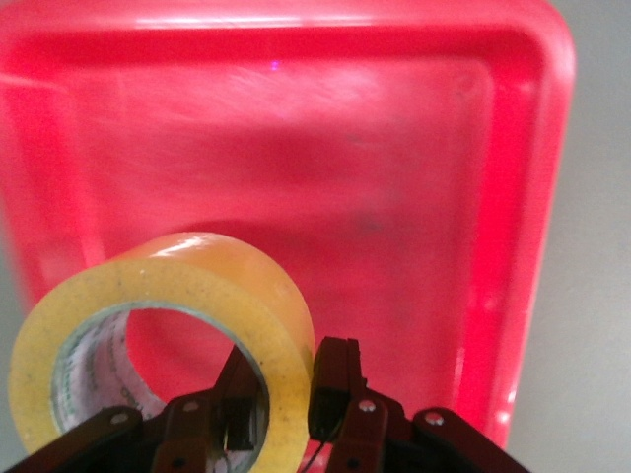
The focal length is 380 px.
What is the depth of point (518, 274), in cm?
20.4
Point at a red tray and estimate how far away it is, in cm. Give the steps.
Location: (369, 140)
Edge pixels: (8, 222), (545, 222)
Span in the image = 545 - 8 = 537 px
Physical span: about 26.1 cm
Depth = focal length * physical span / span in the image = 380 * 26.1 / 537 = 18.5 cm
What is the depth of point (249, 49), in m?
0.17
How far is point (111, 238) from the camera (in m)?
0.21
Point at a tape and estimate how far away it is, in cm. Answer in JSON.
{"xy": [71, 365], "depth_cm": 13.6}
